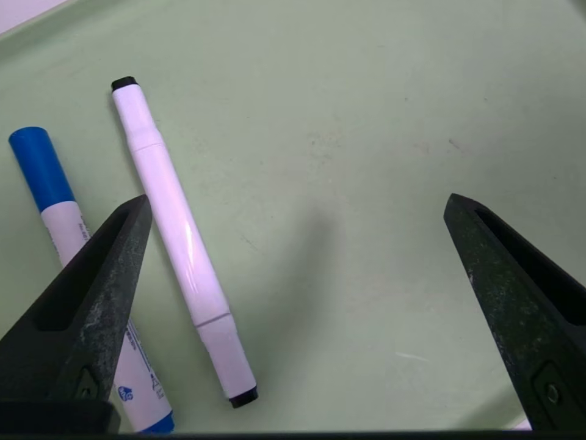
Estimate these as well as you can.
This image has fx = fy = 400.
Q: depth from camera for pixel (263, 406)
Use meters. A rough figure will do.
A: I'd say 0.18 m.
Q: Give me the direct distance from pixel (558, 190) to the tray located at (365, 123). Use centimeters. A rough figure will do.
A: ~10 cm
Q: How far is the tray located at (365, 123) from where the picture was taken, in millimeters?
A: 199 mm from the camera.
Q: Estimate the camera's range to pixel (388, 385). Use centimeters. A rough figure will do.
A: Depth: 18 cm.
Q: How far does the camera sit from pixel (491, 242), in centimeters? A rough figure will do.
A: That's 10 cm.
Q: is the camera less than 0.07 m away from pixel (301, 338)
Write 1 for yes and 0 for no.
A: 0
